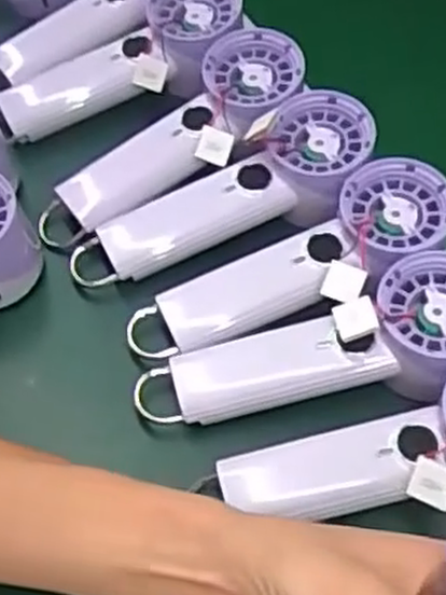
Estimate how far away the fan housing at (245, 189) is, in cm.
49.3
